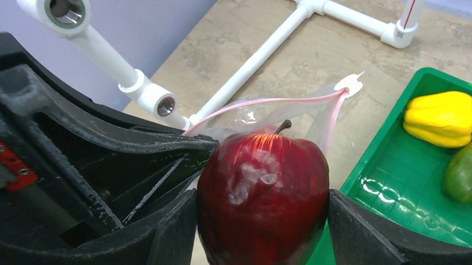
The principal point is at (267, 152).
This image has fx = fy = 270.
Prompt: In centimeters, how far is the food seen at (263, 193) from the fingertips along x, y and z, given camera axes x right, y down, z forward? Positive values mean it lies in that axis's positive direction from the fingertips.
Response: (0.0, -0.8, -3.0)

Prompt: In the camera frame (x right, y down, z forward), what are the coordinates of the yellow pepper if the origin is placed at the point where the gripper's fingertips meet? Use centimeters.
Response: (23.5, -7.5, 21.1)

